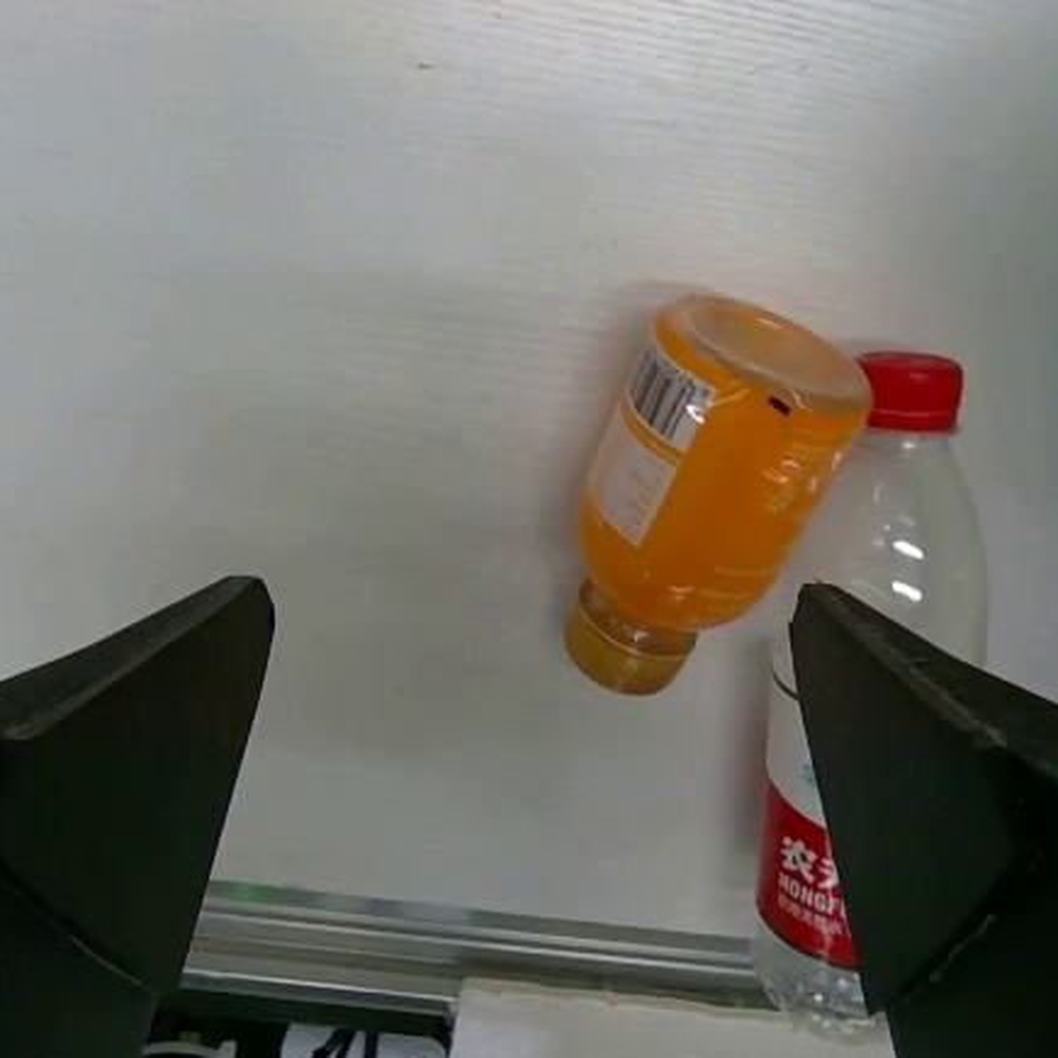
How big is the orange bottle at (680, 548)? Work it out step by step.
True span: about 11.8 cm
Edges: (619, 689), (781, 320)
Span in pixels = sqrt((781 - 619)^2 + (689 - 320)^2) = 403 px
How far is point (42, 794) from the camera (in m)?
0.087
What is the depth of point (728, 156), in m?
0.284
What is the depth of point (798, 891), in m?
0.299
